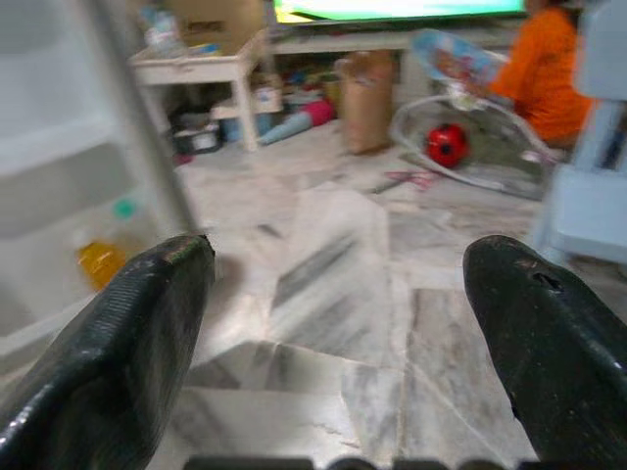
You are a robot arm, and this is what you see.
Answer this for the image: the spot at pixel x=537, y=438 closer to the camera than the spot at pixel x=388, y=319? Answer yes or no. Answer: yes
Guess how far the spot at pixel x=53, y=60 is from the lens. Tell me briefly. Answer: Looks like 45.2 cm.
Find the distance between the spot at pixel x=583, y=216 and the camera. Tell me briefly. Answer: Estimated at 80.3 cm.
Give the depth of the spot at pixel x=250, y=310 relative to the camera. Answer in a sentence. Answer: That's 104.8 cm.
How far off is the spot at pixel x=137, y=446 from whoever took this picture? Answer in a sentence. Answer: It's 6.5 cm away.
